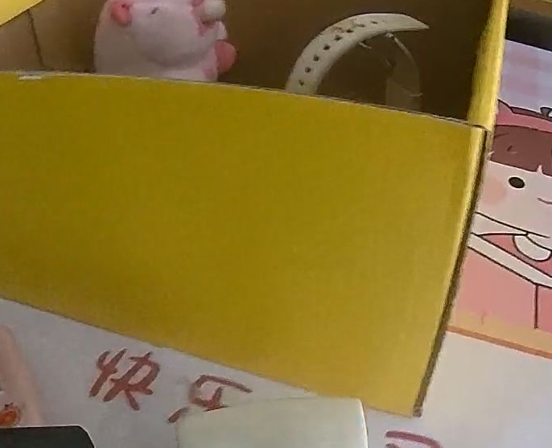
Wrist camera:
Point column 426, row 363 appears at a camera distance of 18.1 centimetres.
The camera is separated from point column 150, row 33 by 29.0 centimetres.
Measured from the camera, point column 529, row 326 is 23.6 centimetres away.
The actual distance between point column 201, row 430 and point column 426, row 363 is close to 7.8 centimetres.
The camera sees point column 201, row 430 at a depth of 13.9 centimetres.
